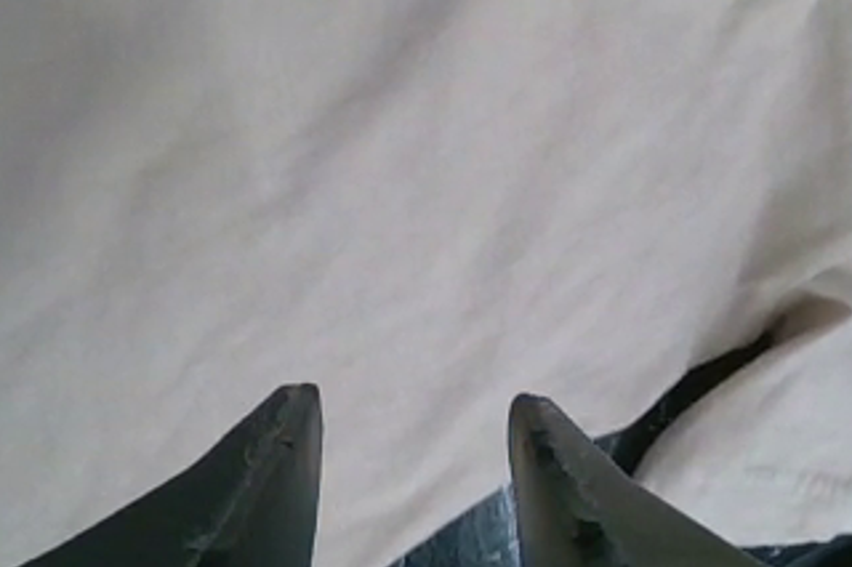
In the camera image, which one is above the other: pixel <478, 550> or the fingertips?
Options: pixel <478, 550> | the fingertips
the fingertips
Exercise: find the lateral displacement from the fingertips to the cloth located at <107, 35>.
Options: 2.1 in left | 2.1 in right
2.1 in left
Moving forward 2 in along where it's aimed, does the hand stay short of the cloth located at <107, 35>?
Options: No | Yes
Yes
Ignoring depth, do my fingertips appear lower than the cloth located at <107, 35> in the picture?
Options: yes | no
yes
